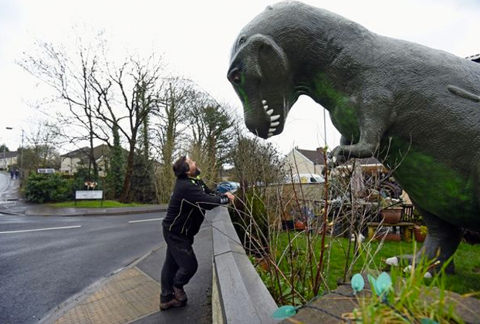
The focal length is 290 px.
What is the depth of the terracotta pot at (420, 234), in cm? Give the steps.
Opposite edges: (419, 225), (419, 242)
Physical span: about 32.8 cm
Span in pixels = 242 - 225 = 17 px
Distance = focal length * physical span / span in pixels = 290 * 32.8 / 17 = 559.5 cm
